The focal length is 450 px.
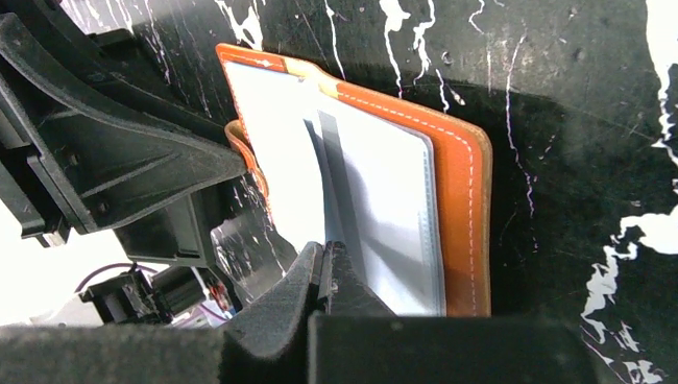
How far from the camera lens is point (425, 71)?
0.118 m

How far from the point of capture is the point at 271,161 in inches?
8.04

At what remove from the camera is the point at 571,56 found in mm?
85

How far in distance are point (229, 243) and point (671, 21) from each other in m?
0.376

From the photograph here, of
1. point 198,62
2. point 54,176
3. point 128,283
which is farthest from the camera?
point 128,283

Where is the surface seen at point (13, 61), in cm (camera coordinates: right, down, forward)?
(-12.0, -4.8, 16.8)

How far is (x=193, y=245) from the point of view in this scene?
0.343m

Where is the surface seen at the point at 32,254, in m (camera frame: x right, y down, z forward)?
(-0.515, 0.105, 0.763)

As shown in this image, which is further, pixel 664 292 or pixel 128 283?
pixel 128 283

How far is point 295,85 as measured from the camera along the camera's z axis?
0.161 m

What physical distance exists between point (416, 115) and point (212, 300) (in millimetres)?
550

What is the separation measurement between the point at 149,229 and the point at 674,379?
0.345m

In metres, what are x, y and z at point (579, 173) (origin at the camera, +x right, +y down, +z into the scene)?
(0.051, -0.004, 0.095)

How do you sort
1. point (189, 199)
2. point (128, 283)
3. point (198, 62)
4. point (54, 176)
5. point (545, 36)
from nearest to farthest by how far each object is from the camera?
1. point (545, 36)
2. point (54, 176)
3. point (198, 62)
4. point (189, 199)
5. point (128, 283)

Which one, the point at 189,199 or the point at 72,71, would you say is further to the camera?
the point at 189,199

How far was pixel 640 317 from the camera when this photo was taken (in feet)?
0.318

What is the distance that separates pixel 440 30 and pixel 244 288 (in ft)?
1.248

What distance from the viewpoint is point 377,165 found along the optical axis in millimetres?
134

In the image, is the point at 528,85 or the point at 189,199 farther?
the point at 189,199

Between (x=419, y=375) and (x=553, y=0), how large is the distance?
3.13 inches

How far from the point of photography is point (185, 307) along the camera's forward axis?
1.859 ft

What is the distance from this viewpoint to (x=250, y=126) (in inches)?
8.31
